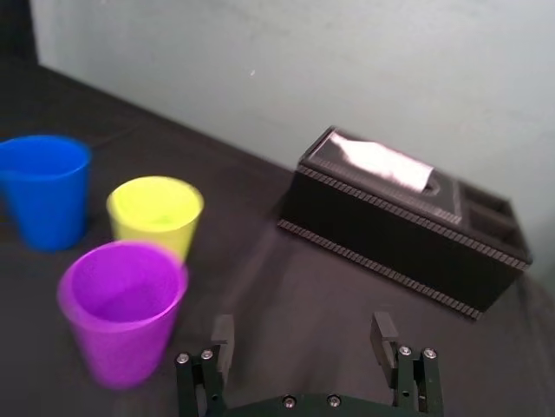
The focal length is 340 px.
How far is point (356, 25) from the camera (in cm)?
62.7
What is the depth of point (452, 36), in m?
0.581
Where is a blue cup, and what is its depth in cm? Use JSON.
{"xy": [46, 191], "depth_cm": 25.3}
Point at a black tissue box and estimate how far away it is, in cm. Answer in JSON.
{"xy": [408, 225], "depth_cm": 33.7}
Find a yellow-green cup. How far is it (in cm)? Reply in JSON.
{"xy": [156, 213], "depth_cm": 28.8}
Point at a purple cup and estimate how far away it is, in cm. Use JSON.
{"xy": [121, 308], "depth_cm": 24.0}
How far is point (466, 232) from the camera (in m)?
0.319
